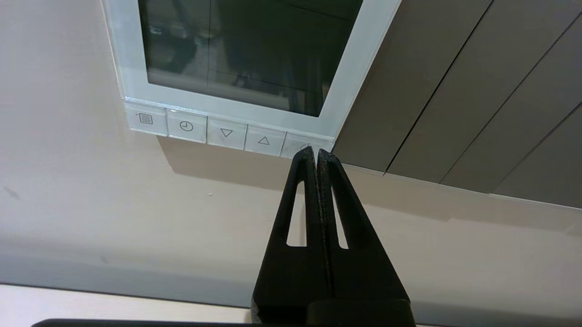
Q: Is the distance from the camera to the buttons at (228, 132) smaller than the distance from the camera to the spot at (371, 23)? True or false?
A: False.
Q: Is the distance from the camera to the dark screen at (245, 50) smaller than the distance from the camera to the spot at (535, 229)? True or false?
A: True.
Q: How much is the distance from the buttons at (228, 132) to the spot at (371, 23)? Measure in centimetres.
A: 6.8 centimetres.
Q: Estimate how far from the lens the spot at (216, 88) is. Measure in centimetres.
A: 11.0 centimetres.
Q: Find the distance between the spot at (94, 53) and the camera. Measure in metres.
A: 0.119 metres.
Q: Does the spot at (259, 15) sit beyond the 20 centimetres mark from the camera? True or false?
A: False.
